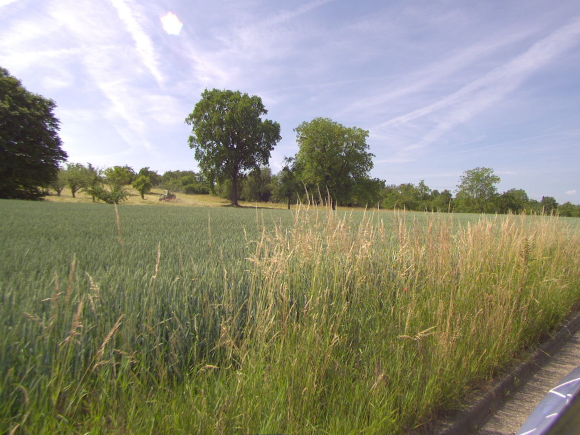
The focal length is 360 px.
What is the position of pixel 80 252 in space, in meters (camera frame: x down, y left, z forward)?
(0.44, 2.72, 4.54)

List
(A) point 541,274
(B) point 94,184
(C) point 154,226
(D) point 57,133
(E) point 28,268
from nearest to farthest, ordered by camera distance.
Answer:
1. (E) point 28,268
2. (A) point 541,274
3. (C) point 154,226
4. (D) point 57,133
5. (B) point 94,184

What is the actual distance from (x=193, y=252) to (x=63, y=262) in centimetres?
146

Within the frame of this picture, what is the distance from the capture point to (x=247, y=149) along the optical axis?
213ft

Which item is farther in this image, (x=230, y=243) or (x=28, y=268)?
(x=230, y=243)

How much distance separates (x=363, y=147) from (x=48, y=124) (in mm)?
42200

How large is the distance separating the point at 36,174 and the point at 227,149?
96.2ft

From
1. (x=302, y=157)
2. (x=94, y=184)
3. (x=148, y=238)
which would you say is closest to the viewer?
(x=148, y=238)

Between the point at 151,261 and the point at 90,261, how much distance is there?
650 mm

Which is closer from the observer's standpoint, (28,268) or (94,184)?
(28,268)

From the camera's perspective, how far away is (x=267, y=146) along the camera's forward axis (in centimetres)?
5892

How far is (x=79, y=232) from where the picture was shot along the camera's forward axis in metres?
7.00

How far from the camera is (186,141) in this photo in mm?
63676

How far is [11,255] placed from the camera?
142 inches

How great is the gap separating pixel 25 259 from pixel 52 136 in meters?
37.6

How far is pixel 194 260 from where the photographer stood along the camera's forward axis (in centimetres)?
445

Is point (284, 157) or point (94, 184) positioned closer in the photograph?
point (94, 184)

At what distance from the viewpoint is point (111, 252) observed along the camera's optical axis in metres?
4.50

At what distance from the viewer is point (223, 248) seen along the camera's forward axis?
545 centimetres

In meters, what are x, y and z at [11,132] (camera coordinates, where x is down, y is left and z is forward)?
(-7.14, 24.43, 30.33)

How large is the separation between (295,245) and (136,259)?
8.62 ft

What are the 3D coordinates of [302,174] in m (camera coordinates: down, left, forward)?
(-6.56, -1.96, 56.87)

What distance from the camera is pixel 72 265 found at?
3636 mm
